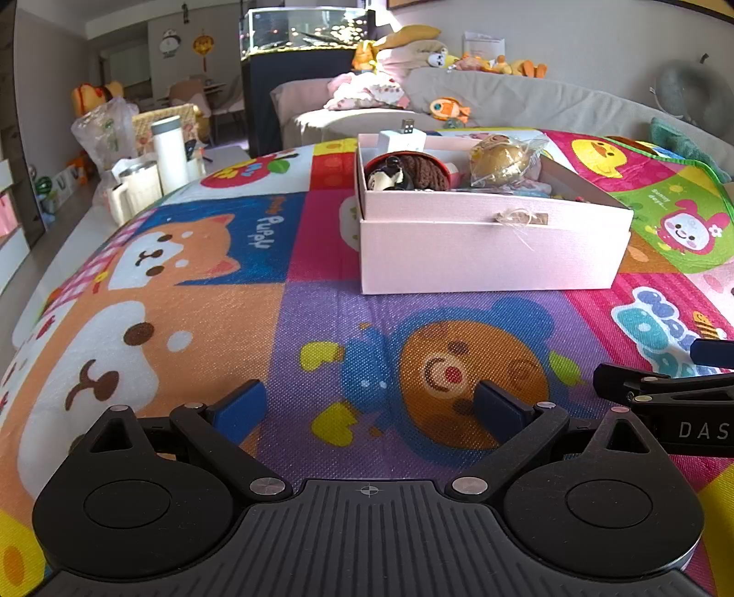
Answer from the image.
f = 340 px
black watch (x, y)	Not found.
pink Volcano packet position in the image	Not found.
play mat pixel	(321, 322)
